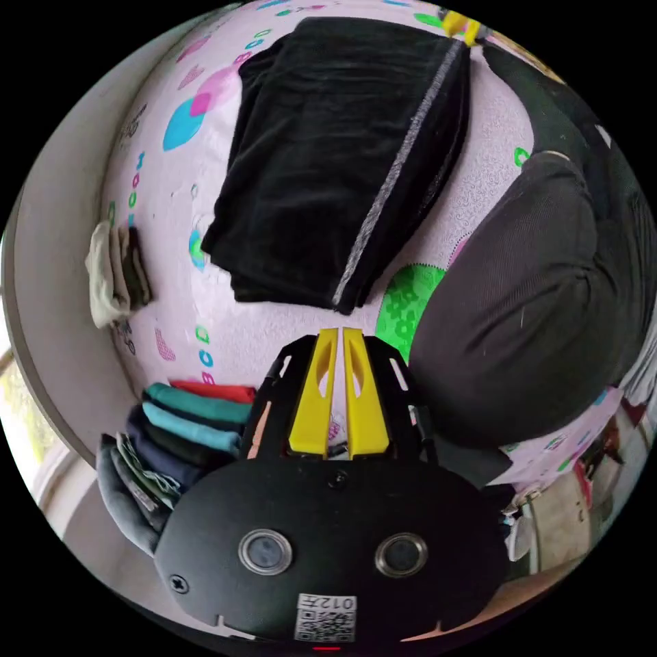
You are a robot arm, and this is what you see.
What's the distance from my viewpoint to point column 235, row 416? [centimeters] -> Roughly 34.3 cm from the viewpoint.
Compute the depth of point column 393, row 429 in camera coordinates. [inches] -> Somewhere near 2.6 in.
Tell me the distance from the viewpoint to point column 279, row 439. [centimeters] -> Around 6.3 cm.
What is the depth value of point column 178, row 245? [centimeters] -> Maybe 30.0 cm.
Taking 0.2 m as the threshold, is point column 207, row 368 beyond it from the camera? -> Yes.
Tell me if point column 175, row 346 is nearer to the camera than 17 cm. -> No.
